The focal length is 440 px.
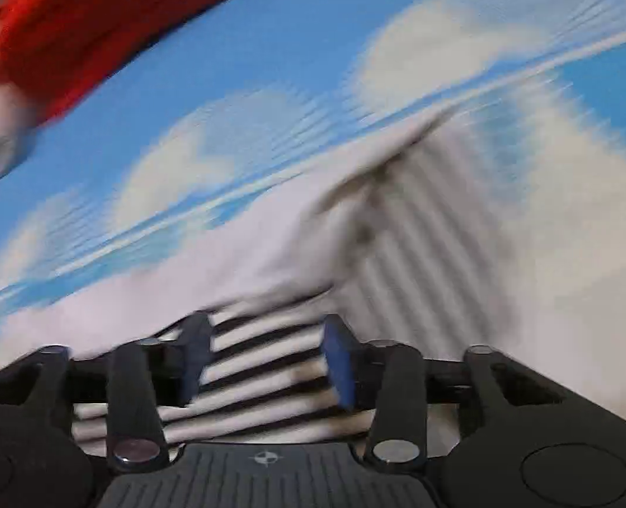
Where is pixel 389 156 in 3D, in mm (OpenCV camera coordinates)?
(51, -63, 279)

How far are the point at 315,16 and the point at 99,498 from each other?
1.730 feet

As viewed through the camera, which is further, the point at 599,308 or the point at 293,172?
the point at 293,172

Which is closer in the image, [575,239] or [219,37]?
[575,239]

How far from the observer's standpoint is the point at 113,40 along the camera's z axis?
0.65 metres

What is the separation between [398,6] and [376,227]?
284 mm

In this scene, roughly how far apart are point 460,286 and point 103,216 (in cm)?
40.9

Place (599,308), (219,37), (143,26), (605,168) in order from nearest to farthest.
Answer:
(599,308) < (605,168) < (219,37) < (143,26)

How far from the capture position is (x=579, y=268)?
218mm

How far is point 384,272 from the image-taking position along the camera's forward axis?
0.26 m

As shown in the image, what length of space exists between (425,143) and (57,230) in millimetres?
478

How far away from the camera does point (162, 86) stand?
0.57 m

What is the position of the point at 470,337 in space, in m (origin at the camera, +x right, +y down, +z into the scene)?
(0.083, 0.044, 0.220)

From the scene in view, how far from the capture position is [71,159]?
23.99 inches

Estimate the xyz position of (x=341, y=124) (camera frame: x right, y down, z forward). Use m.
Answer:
(0.025, -0.109, 0.362)

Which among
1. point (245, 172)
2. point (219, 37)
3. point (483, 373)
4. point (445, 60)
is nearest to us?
point (483, 373)

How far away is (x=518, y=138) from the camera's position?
0.903ft

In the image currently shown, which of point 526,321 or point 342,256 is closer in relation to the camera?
point 526,321

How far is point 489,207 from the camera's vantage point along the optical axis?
0.829 feet

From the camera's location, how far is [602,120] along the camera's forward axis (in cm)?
24.7

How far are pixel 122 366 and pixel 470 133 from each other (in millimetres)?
280

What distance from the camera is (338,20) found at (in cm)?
44.4

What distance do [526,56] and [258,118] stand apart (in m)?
0.26
